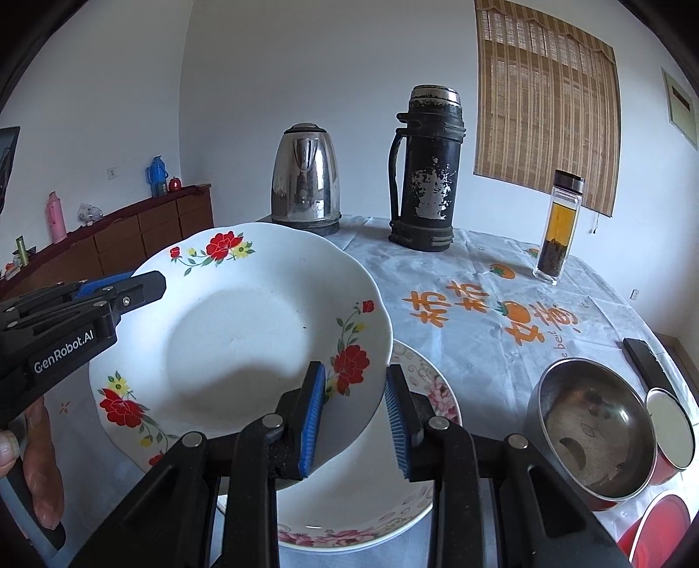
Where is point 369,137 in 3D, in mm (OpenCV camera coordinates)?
(115, -1078, 1535)

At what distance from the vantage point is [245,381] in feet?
0.46

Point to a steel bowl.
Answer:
(590,428)

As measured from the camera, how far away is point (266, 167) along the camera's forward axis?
72.01 inches

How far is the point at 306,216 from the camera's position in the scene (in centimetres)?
54.1

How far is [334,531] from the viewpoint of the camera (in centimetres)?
10.4

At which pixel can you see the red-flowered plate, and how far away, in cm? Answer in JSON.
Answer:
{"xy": [236, 332], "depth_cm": 15.7}

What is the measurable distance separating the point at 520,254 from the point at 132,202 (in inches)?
104.20

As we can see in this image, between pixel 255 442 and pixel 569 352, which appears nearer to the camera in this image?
pixel 255 442

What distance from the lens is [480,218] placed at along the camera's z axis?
1610 mm

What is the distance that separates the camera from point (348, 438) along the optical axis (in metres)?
0.10

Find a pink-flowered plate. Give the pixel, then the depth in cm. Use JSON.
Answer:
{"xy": [376, 494], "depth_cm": 13.2}

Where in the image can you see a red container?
(671, 426)

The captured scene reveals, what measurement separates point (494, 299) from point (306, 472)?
0.37m

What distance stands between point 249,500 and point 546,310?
432mm

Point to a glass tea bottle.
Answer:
[559,227]

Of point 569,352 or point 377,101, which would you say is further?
point 377,101

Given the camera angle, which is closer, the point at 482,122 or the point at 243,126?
the point at 482,122

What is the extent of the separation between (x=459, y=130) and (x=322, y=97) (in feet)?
5.16

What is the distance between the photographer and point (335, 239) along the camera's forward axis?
0.55m

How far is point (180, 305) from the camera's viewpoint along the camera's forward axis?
157 millimetres

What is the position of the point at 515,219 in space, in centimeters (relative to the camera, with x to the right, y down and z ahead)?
(111.4, -55.2, 152.8)
